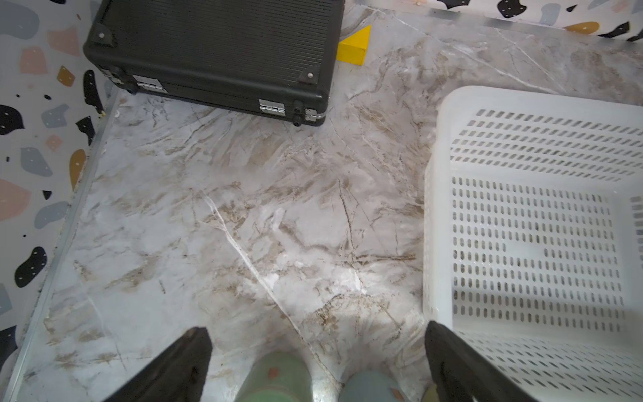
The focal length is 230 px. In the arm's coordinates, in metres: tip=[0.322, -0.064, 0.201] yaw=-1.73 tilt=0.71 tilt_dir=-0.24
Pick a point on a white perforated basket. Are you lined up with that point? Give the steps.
White perforated basket: at (534, 176)
Spot straight below the gripper: (308, 290)
Error right in the image ≈ 0.311 m
Error up in the image ≈ 0.138 m
Image right, in the arm's axes = (cos(yaw), sin(yaw)) = (cos(-1.73), sin(-1.73)) = (-0.159, -0.987)
Image up, in the arm's axes = (-sin(yaw), cos(yaw)) = (0.987, -0.159)
Move = error right × image right + error up × image up = 0.311 × (-0.159, -0.987) + 0.138 × (0.987, -0.159) = (0.087, -0.329) m
New position = tip + move = (0.322, -0.064) + (0.087, -0.329) = (0.409, -0.393) m
Distance to move = √(0.087² + (-0.329)²) = 0.340 m
Lined up (within 0.02 m)? 0.340 ≥ 0.02, so no
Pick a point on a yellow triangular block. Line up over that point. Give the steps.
Yellow triangular block: at (351, 48)
Spot straight below the gripper: (308, 290)
Error right in the image ≈ 0.060 m
Error up in the image ≈ 0.312 m
Image right, in the arm's axes = (cos(yaw), sin(yaw)) = (cos(-1.73), sin(-1.73)) = (-0.159, -0.987)
Image up, in the arm's axes = (-sin(yaw), cos(yaw)) = (0.987, -0.159)
Move = error right × image right + error up × image up = 0.060 × (-0.159, -0.987) + 0.312 × (0.987, -0.159) = (0.298, -0.109) m
New position = tip + move = (0.322, -0.064) + (0.298, -0.109) = (0.620, -0.173) m
Distance to move = √(0.298² + (-0.109)²) = 0.317 m
Lined up before the move (within 0.02 m)? 0.317 ≥ 0.02, so no
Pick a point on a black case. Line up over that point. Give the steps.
Black case: at (237, 55)
Spot straight below the gripper: (308, 290)
Error right in the image ≈ -0.088 m
Error up in the image ≈ 0.260 m
Image right, in the arm's axes = (cos(yaw), sin(yaw)) = (cos(-1.73), sin(-1.73)) = (-0.159, -0.987)
Image up, in the arm's axes = (-sin(yaw), cos(yaw)) = (0.987, -0.159)
Move = error right × image right + error up × image up = -0.088 × (-0.159, -0.987) + 0.260 × (0.987, -0.159) = (0.271, 0.046) m
New position = tip + move = (0.322, -0.064) + (0.271, 0.046) = (0.593, -0.018) m
Distance to move = √(0.271² + 0.046²) = 0.275 m
Lined up before the move (within 0.02 m)? 0.275 ≥ 0.02, so no
